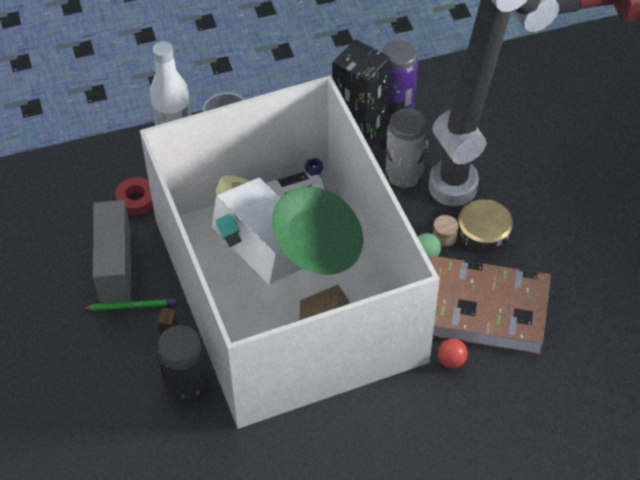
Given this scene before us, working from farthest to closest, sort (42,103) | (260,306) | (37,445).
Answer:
(42,103), (260,306), (37,445)

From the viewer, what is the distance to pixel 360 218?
2037 millimetres

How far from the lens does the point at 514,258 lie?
80.35 inches

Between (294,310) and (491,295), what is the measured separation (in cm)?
29.8

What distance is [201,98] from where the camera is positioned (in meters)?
3.171

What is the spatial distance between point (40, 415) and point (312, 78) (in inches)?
60.04

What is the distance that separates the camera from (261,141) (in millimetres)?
2023

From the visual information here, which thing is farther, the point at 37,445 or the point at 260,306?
the point at 260,306

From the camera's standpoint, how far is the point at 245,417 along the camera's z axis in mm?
1851

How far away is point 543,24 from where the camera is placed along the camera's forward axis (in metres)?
1.955

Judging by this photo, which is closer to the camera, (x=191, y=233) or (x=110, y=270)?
(x=110, y=270)

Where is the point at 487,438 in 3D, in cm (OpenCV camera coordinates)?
(23.8, 28.2, 185.7)

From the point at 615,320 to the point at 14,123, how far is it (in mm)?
1698

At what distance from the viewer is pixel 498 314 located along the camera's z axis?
194.4cm

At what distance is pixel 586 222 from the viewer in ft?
6.829

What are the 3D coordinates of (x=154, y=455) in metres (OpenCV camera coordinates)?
(-0.234, 0.305, 1.844)

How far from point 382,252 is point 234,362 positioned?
0.354 m

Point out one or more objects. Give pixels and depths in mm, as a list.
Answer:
- block (167, 319): 1939 mm
- can (485, 225): 2035 mm
